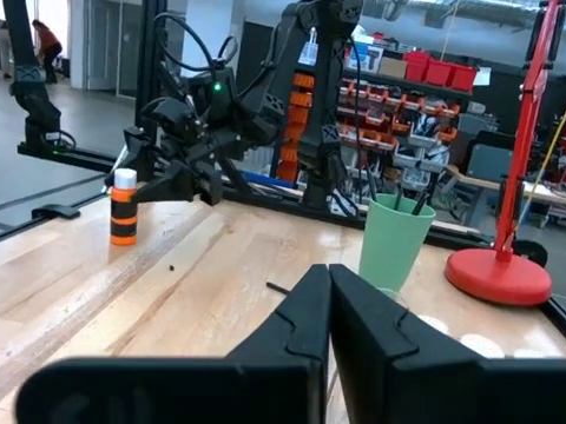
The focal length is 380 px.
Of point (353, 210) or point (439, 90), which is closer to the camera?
point (353, 210)

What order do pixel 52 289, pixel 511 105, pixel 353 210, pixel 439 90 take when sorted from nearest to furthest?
pixel 52 289 → pixel 353 210 → pixel 439 90 → pixel 511 105

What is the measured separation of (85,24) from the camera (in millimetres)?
4837

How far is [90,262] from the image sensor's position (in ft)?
1.53

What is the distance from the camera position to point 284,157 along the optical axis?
2698 millimetres

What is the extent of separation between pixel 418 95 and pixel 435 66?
0.558 feet

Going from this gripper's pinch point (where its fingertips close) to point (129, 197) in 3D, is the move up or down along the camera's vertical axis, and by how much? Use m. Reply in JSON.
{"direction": "up", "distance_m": 0.039}

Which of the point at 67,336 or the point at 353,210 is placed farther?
the point at 353,210

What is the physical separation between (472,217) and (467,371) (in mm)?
2764

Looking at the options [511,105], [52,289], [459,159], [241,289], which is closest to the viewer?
[52,289]

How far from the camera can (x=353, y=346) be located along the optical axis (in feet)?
0.26

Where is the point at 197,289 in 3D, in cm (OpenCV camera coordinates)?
(-10.1, 9.1, 45.3)

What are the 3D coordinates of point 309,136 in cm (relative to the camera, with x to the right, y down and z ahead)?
(4.9, -14.0, 70.9)

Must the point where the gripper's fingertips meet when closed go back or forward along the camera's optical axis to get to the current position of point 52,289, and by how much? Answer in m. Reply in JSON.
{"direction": "forward", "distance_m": 0.296}

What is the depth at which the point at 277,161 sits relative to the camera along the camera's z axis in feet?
8.91

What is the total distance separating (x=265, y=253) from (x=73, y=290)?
25.8cm

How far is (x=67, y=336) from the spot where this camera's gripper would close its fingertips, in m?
0.33

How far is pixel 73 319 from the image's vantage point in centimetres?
36.6

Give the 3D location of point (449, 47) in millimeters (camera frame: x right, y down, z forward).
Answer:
(1953, -1924, 4448)

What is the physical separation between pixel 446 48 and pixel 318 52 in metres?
4.53

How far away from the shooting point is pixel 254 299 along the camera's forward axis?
455 mm

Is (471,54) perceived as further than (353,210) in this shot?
Yes

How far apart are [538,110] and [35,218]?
0.72 metres

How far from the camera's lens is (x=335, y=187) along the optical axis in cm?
75.6

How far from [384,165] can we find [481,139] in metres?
0.54

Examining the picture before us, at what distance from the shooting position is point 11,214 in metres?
2.40

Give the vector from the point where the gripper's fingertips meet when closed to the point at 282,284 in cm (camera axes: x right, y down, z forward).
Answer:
(-1.3, 7.5, 39.1)
